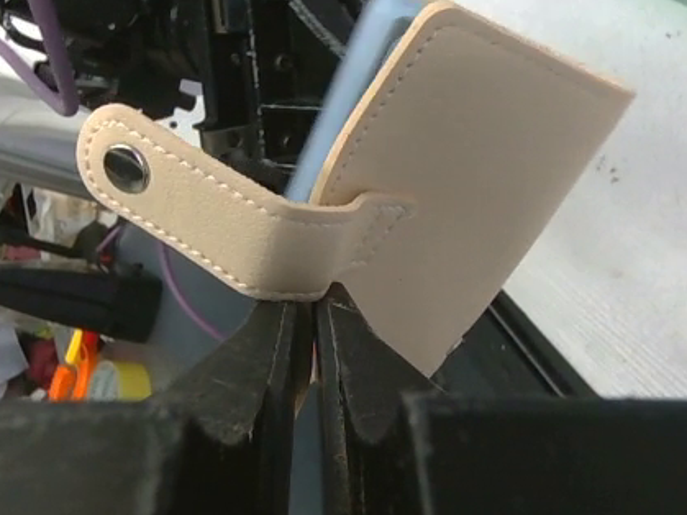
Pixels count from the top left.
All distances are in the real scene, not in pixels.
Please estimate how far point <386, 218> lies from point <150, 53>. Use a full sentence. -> In the real scene, point <386, 218> and point <150, 53> are separated by 21.4 centimetres, point to point.
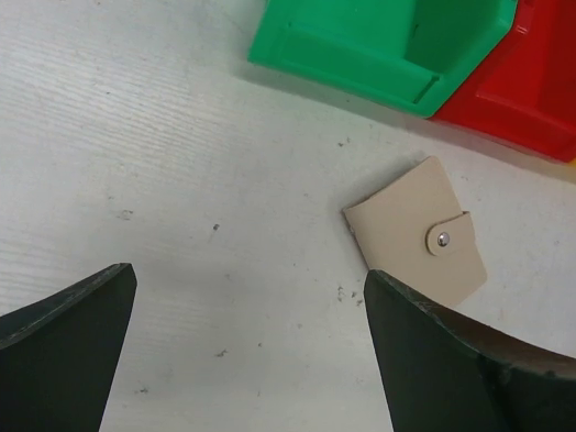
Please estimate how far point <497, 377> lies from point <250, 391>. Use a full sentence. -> In the real scene, point <497, 377> and point <250, 391> are separated by 23.5 centimetres, point to point.
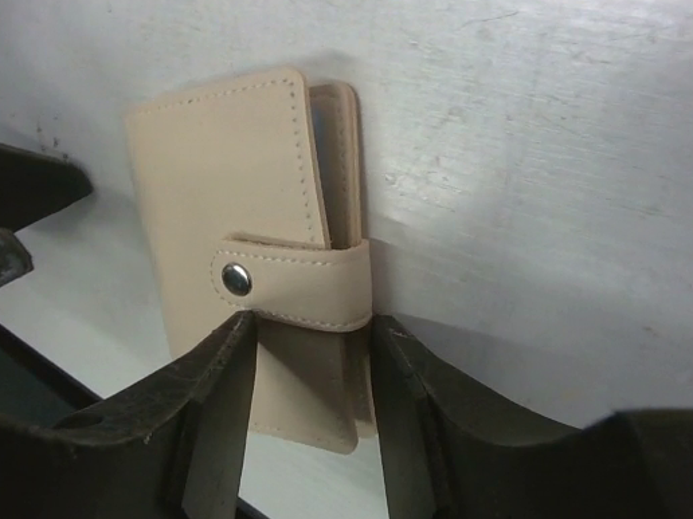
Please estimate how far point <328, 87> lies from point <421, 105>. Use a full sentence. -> In the real scene, point <328, 87> and point <421, 105> are separated by 2.5 centimetres, point to point.
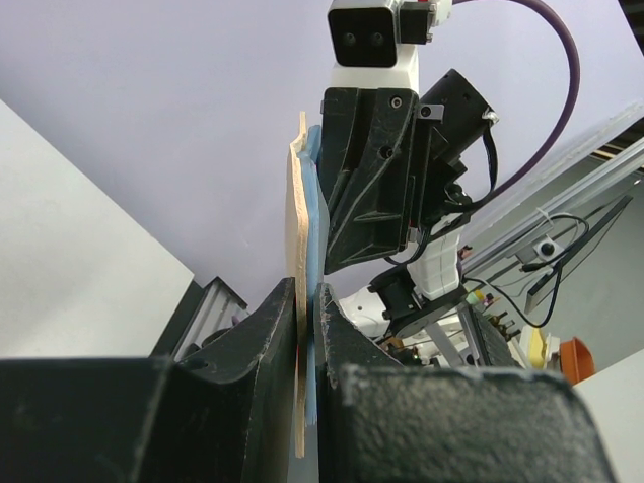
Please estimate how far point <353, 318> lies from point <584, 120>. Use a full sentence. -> In the real scene, point <353, 318> and point <584, 120> are separated by 63.0 centimetres, point to point.
